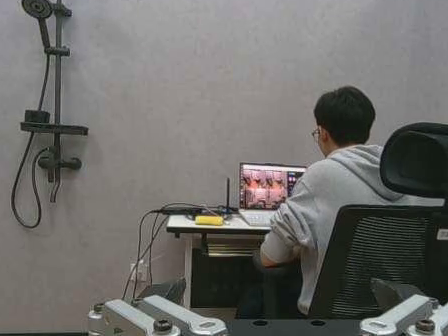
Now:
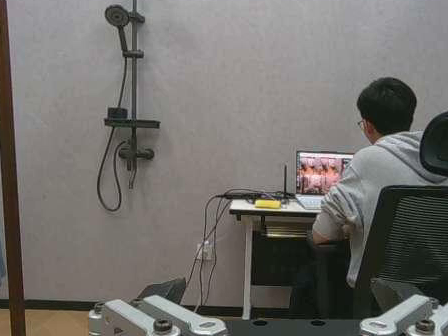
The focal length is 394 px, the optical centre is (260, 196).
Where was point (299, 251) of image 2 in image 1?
[243, 272]
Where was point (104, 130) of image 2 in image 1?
[21, 135]
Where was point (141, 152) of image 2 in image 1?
[66, 161]
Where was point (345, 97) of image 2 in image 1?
[290, 108]
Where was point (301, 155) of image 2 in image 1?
[245, 167]
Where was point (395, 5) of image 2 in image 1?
[340, 17]
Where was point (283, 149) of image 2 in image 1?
[225, 161]
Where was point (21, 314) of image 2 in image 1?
out of view
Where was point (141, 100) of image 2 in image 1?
[66, 103]
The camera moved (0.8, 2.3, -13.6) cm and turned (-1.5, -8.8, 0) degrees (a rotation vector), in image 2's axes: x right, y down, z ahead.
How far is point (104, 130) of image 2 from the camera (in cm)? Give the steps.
Match in image 1: (21, 135)
Lens distortion: small
Without the rotation = (21, 135) rotated by (1.5, 8.8, 0) degrees = (96, 129)
Disparity in x = 96 − 104 = -8 px, too small to triangulate
Depth ≈ 219.6 cm
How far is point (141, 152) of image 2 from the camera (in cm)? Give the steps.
Match in image 1: (66, 161)
Lens distortion: small
Without the rotation = (66, 161) rotated by (1.5, 8.8, 0) degrees = (136, 153)
Disparity in x = 136 − 141 = -5 px, too small to triangulate
Depth ≈ 216.9 cm
